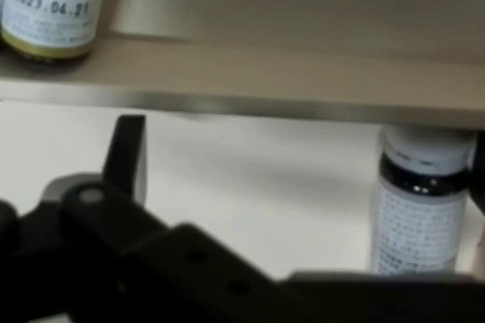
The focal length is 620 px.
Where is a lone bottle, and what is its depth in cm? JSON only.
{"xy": [420, 215], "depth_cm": 17.3}
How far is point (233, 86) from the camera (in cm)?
15.4
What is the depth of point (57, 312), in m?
0.12
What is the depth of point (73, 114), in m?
0.19
